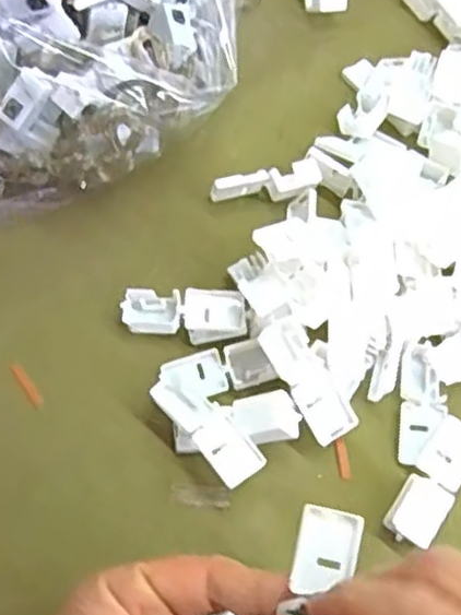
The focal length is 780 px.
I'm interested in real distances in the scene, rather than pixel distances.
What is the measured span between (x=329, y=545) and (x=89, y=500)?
0.380 feet

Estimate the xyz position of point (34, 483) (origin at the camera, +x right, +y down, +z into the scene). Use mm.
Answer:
(-82, 73, 326)

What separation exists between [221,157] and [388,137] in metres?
0.094

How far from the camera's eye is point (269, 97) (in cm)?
43.8

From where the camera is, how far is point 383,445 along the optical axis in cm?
35.7

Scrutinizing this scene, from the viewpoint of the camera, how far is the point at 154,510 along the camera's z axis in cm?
33.2

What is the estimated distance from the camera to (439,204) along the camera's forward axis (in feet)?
1.245

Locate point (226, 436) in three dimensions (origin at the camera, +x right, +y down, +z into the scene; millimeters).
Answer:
(-2, 54, 334)

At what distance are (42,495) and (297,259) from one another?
0.491 ft

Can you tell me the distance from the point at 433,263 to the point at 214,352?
0.355ft

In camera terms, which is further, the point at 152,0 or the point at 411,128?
the point at 411,128

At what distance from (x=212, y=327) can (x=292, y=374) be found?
4.4 cm

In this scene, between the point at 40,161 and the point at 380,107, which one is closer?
the point at 40,161

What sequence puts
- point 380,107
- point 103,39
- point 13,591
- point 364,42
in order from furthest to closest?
point 364,42 > point 380,107 > point 103,39 > point 13,591

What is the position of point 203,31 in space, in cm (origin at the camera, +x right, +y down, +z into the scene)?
(-1.3, -13.8, 38.2)

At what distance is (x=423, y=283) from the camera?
1.196 ft

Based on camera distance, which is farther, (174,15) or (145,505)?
(174,15)

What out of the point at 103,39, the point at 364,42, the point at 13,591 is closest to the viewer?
the point at 13,591

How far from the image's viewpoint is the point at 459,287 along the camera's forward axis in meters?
0.364

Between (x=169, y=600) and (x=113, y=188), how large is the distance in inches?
7.78

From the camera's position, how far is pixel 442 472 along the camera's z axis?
345 millimetres

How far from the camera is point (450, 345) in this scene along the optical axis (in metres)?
0.367

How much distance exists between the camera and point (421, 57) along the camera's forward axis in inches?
17.64
